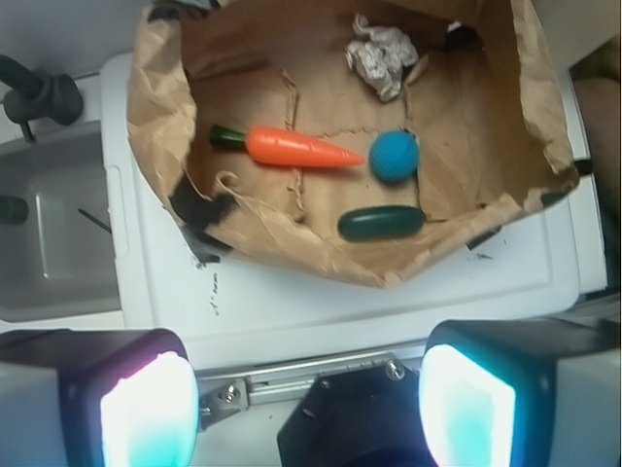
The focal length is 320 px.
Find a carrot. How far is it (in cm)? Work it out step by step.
Location: (275, 146)
Edges: (210, 139), (358, 154)
Span in pixels = sqrt((358 - 210)**2 + (154 - 139)**2) = 149 px
True span ~ 12.5 cm
Distance from the camera = focal length * true span / span in pixels = 320 * 12.5 / 149 = 26.8 cm
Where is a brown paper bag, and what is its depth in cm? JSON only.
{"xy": [247, 65], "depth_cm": 27.3}
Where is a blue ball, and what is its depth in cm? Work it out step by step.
Location: (394, 153)
Edges: (369, 157), (419, 157)
Span in pixels = 419 - 369 = 50 px
True span ~ 3.8 cm
Distance from the camera = focal length * true span / span in pixels = 320 * 3.8 / 50 = 24.3 cm
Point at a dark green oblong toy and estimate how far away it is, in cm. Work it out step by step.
Location: (381, 221)
Edges: (337, 226), (424, 218)
Span in pixels = sqrt((424 - 337)**2 + (226 - 218)**2) = 87 px
True span ~ 7.0 cm
Distance from the camera = focal length * true span / span in pixels = 320 * 7.0 / 87 = 25.7 cm
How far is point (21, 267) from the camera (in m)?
0.325
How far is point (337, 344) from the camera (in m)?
0.273
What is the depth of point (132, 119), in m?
0.178
